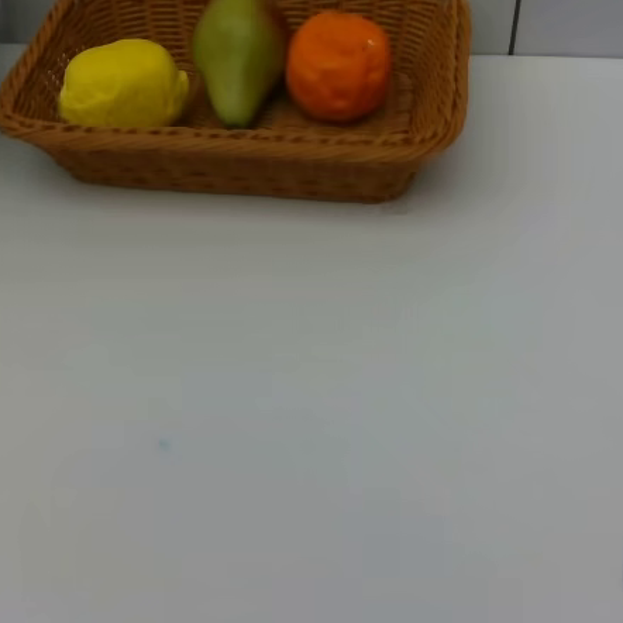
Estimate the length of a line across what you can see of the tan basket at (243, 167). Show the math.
True size ~ 30.0 cm
Opposite edges: (2, 83), (467, 93)
Apparent size = sqrt((467 - 2)**2 + (93 - 83)**2) = 465 px
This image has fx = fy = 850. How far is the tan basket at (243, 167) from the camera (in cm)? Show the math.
Depth = focal length * true size / apparent size = 850 * 30.0 / 465 = 54.8 cm
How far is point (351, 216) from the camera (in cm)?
55.6
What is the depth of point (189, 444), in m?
0.444
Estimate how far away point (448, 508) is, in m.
0.408
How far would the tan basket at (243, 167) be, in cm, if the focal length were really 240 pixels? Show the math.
Depth = focal length * true size / apparent size = 240 * 30.0 / 465 = 15.5 cm
